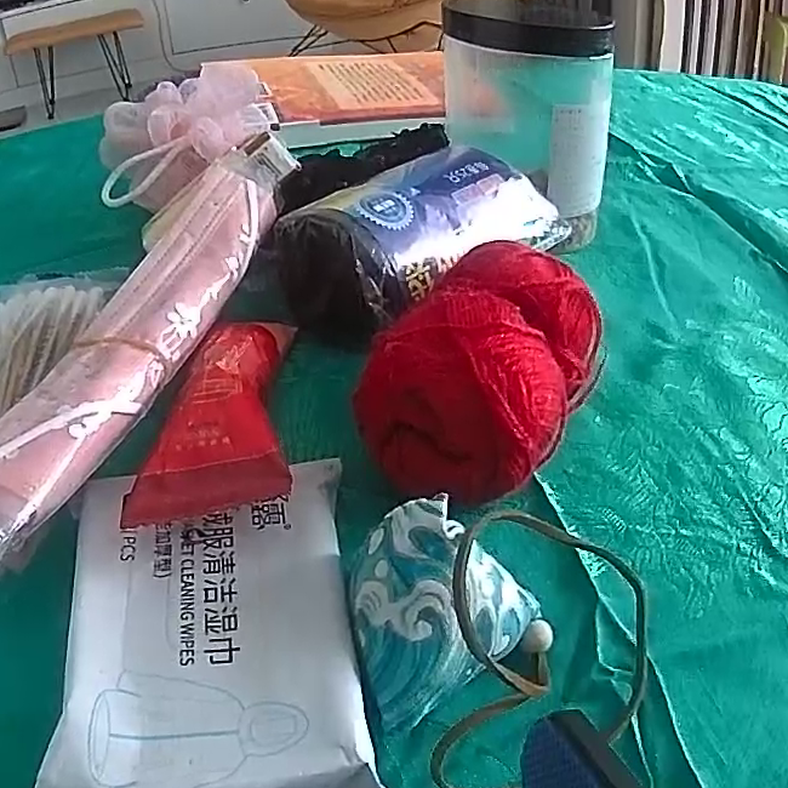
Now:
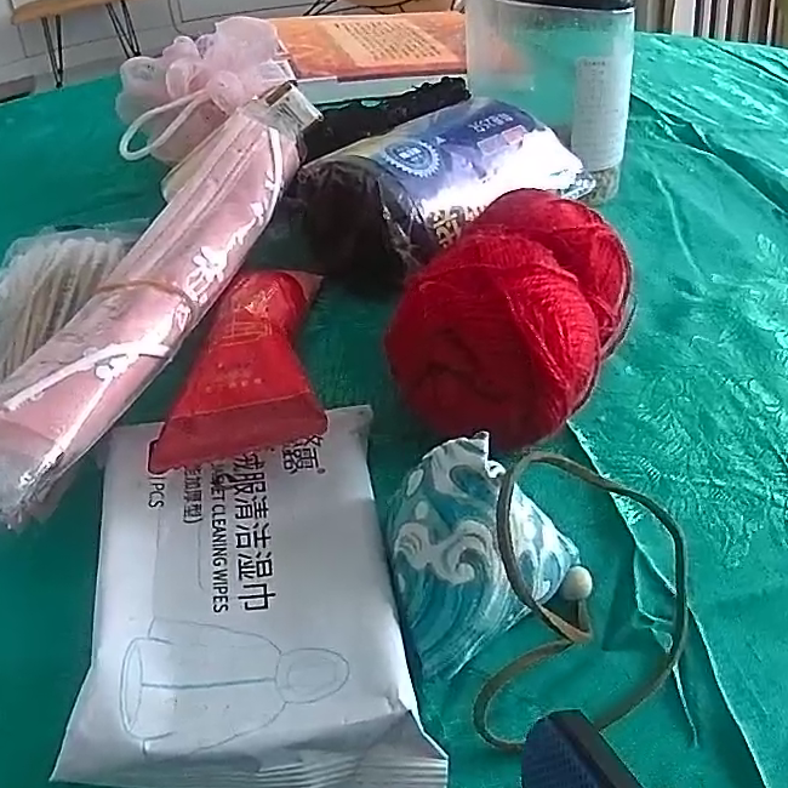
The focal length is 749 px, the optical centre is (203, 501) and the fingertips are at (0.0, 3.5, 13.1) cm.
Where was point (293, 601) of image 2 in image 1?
[257, 656]
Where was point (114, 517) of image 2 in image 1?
[86, 570]
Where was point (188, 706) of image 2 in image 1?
[154, 756]
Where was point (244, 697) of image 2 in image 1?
[207, 749]
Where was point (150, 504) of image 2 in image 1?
[122, 558]
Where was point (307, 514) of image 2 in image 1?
[273, 569]
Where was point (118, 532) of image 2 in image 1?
[90, 586]
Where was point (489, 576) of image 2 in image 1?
[446, 633]
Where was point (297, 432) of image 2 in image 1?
[263, 491]
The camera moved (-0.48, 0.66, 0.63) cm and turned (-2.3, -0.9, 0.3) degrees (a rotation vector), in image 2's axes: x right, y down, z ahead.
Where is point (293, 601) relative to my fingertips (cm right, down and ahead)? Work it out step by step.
In image 1: (257, 656)
Lens distortion: small
With the camera's turn undone = (257, 656) rotated by (2.3, 0.9, -0.3) degrees = (269, 625)
Disparity in x = 269 − 293 = -24 px
Pixels from centre = 269 − 203 = 66 px
Depth = (focal length × move right − pixels from centre × move ahead) / disparity = (749 × (-0.48) − 66 × 0.63) / (-24) = (-359.52 − 41.58) / (-24) = -401.1 / (-24) = 16.7 cm
Right of the camera = (x − centre x) × depth / focal length = (293 − 203) × 16.7 / 749 = 2.0 cm
Down from the camera = (y − centre y) × depth / focal length = (601 − 501) × 16.7 / 749 = 2.2 cm
From the fingertips = (right, down, depth) − fingertips = (2.0, 2.2, 16.7) − (0.0, 3.5, 13.1) = (2.0, -1.3, 3.6) cm
Between the fingers? no
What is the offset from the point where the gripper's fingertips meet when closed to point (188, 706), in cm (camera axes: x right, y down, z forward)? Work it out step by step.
In image 1: (154, 756)
Lens distortion: too large to triangulate
Estimated depth ≈ 15.4 cm
Right of the camera = (x − centre x) × depth / focal length = (188 − 203) × 15.4 / 749 = -0.3 cm
Down from the camera = (y − centre y) × depth / focal length = (706 − 501) × 15.4 / 749 = 4.2 cm
From the fingertips = (right, down, depth) − fingertips = (-0.3, 4.2, 15.4) − (0.0, 3.5, 13.1) = (-0.3, 0.7, 2.3) cm
Between the fingers? no
